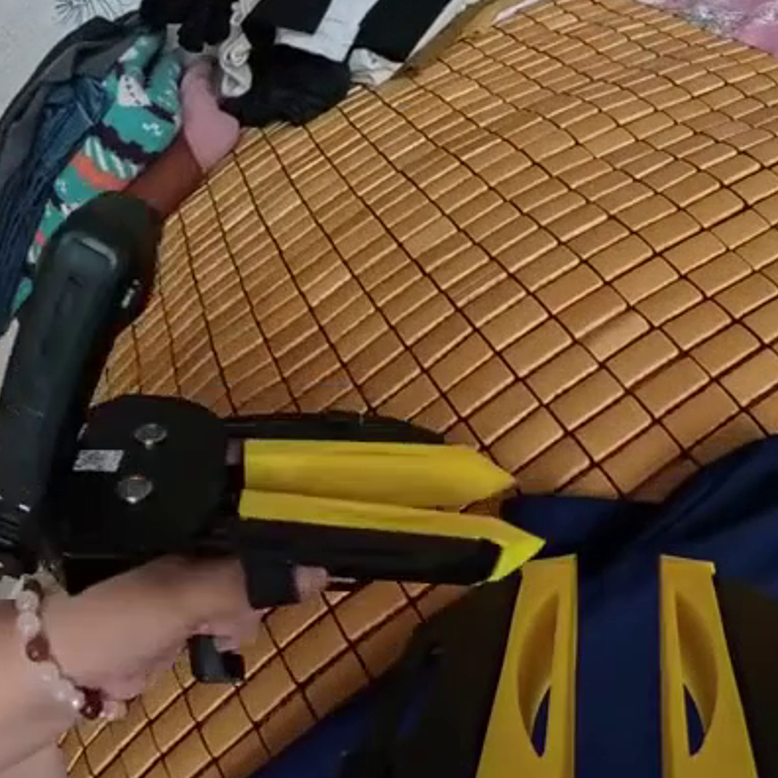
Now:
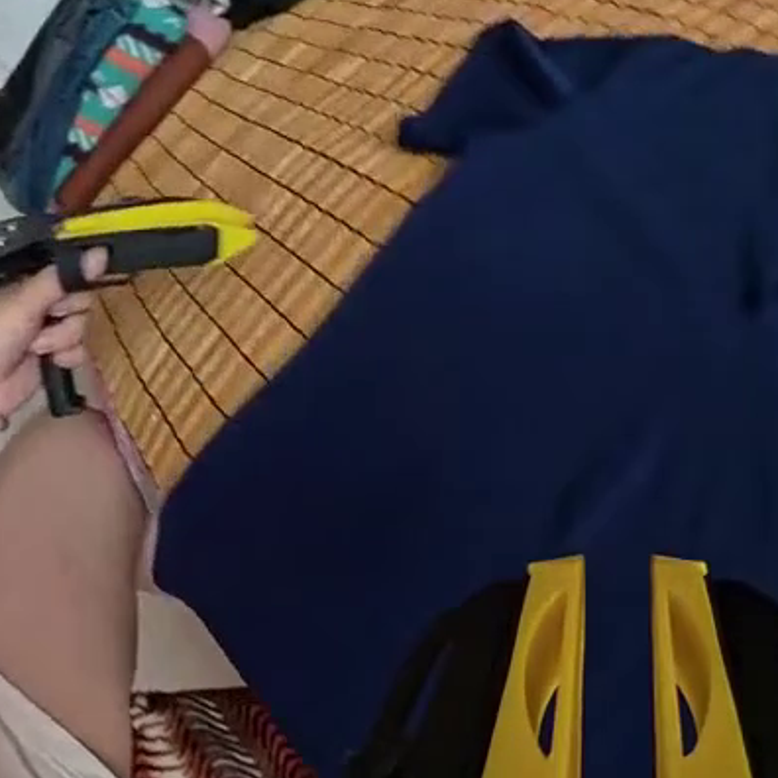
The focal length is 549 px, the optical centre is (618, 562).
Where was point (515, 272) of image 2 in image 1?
out of view
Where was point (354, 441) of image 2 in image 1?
out of view
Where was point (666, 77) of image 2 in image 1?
[742, 502]
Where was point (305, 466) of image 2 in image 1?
out of view
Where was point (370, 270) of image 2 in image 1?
[295, 727]
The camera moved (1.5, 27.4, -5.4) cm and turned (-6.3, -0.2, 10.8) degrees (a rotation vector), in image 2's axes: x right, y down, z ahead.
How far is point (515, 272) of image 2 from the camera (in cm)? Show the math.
Match in image 1: out of view, so can't triangulate
Depth ≈ 29.4 cm
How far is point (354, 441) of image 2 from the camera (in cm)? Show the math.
Match in image 1: out of view, so can't triangulate
Depth ≈ 29.3 cm
